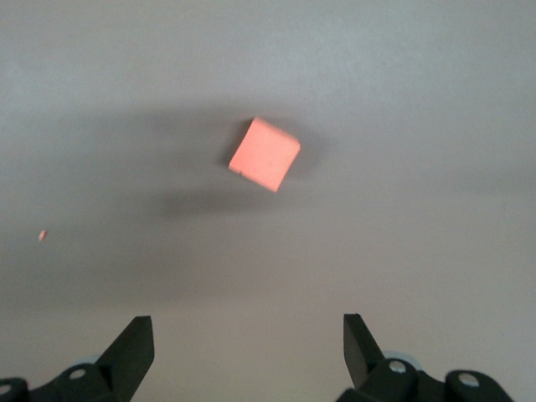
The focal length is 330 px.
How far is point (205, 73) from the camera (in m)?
0.394
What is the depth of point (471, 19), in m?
0.376
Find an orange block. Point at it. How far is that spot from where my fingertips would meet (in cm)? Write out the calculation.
Where the fingertips would meet: pixel (248, 320), depth ≈ 16.4 cm
Orange block: pixel (266, 152), depth ≈ 36.8 cm
Ahead = object depth - fingertip depth = 36.8 - 16.4 = 20.4 cm
Right of the fingertips ≈ 0.7 cm
Down from the fingertips ≈ -11.6 cm
Total distance = √(ahead² + right² + down²) = √(20.4² + 0.7² + (-11.6)²) = 23.5 cm
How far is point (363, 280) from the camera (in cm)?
48.3
